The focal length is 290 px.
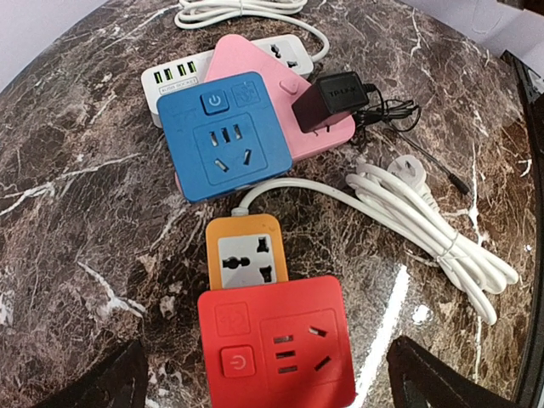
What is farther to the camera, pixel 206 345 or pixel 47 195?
pixel 47 195

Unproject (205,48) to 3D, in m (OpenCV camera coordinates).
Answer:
(-0.069, -0.183, 0.303)

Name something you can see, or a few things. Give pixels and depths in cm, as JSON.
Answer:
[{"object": "red cube", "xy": [276, 352], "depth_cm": 10.4}, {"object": "black adapter", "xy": [331, 102], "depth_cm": 17.3}, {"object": "white strip", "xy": [179, 76], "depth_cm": 22.9}, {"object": "orange strip", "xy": [247, 256], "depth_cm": 18.1}, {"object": "blue cube", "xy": [225, 137], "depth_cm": 14.4}, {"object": "pink block", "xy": [264, 64], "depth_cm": 21.4}]

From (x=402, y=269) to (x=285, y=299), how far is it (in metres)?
0.15

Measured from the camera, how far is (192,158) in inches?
5.51

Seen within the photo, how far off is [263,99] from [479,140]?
0.30 meters

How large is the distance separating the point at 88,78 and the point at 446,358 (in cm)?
45.7

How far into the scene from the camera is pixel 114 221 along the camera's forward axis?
213 mm

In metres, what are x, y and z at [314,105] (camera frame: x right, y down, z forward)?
(0.033, -0.066, 0.186)

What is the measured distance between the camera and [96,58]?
11.43 inches

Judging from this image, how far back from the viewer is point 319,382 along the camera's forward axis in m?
0.10

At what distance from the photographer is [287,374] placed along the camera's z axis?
101 millimetres

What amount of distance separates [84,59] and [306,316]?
38.1cm

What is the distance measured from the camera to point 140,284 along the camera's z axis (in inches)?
7.71

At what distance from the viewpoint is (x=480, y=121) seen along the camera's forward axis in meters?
0.30

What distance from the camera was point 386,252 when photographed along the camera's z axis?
22.0cm

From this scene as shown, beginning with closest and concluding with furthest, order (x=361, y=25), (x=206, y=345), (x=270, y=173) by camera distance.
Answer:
(x=206, y=345) < (x=270, y=173) < (x=361, y=25)

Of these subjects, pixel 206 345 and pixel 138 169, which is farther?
pixel 138 169
